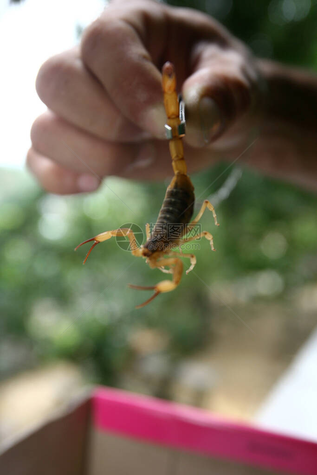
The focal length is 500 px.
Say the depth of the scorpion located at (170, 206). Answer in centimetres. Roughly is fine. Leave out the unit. 16
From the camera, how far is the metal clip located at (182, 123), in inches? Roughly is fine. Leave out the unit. 6
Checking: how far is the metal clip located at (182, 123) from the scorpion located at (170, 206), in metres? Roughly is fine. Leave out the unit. 0.03
